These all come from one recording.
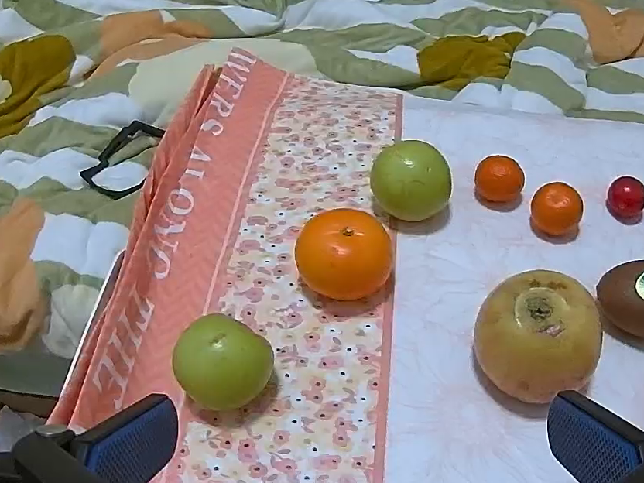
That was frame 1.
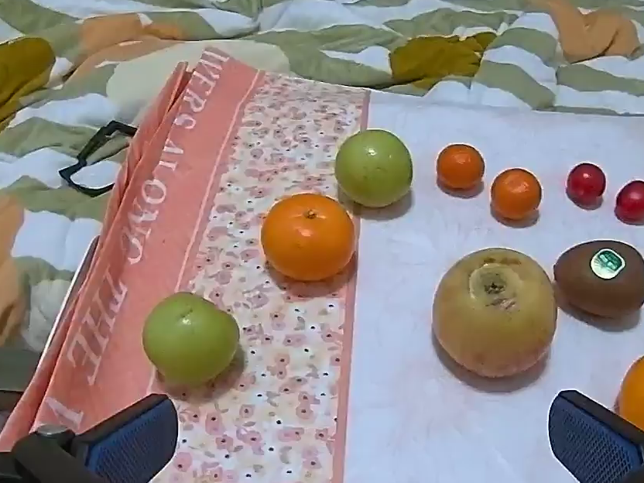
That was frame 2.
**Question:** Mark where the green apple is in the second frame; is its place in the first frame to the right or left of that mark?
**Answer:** left

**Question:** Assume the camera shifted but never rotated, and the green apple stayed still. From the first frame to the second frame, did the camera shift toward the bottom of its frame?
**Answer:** yes

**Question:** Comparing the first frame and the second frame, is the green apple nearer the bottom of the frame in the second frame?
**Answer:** no

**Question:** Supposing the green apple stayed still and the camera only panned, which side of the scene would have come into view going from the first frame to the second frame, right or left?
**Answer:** left

